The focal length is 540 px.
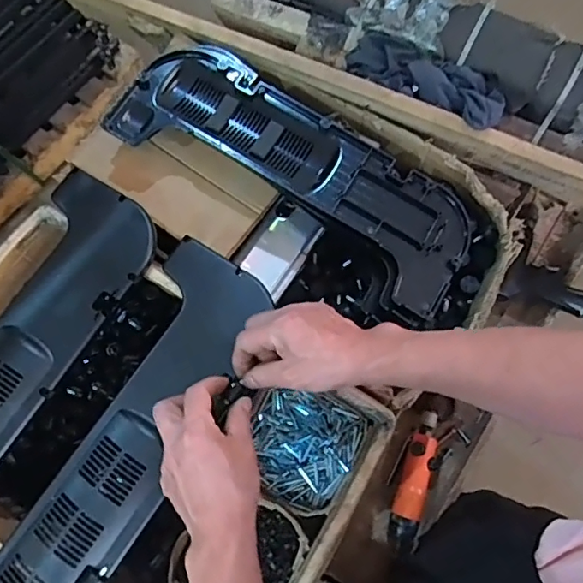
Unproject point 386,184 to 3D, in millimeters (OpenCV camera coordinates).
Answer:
(125, -141, 706)

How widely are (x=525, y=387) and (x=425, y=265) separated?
0.265 meters

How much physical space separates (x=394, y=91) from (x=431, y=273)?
25.5 cm

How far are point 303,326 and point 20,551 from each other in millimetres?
373

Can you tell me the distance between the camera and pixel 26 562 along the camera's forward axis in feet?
1.781

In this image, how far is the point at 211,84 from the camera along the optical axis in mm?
721

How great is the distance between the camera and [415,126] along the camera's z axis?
739mm

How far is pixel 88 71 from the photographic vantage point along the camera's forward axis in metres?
1.597

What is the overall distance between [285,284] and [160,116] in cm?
27.9

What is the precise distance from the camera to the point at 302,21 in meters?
0.804

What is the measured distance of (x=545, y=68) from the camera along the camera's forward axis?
71.4 cm

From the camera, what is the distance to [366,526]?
0.757m

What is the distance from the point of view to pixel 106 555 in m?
0.547

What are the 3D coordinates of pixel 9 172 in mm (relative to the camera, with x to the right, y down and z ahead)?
(-793, -335, 1505)

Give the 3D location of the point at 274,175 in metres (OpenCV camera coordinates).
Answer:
(-0.022, -0.152, 0.697)

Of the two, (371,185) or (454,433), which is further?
(454,433)

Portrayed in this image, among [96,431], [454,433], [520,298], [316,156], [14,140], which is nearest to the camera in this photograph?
[96,431]

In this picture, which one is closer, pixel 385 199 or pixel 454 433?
pixel 385 199

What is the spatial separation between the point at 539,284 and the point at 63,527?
709mm

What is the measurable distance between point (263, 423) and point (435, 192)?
0.384 metres

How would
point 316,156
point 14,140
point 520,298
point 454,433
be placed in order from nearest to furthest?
point 316,156
point 454,433
point 520,298
point 14,140

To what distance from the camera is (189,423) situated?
49.8cm

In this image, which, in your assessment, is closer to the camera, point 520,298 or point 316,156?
point 316,156
